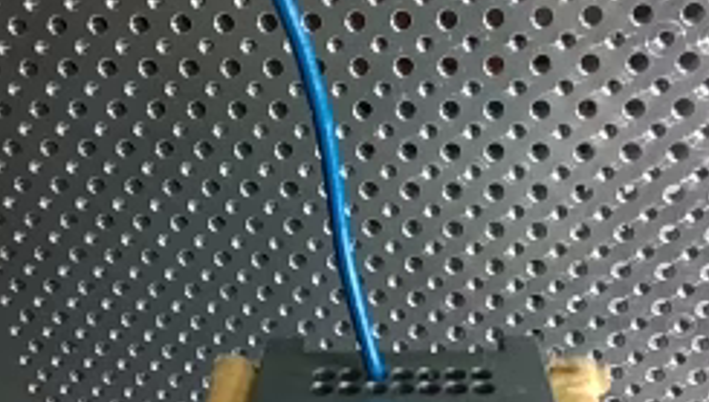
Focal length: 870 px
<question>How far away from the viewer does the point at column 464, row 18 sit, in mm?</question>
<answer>376mm</answer>
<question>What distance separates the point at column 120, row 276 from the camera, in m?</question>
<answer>0.470m</answer>
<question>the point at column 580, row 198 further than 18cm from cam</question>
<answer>Yes</answer>
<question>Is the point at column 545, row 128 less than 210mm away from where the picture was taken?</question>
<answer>No</answer>
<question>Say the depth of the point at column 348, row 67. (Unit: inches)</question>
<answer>15.6in</answer>
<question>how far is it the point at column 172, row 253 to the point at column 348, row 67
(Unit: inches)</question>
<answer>5.5in</answer>
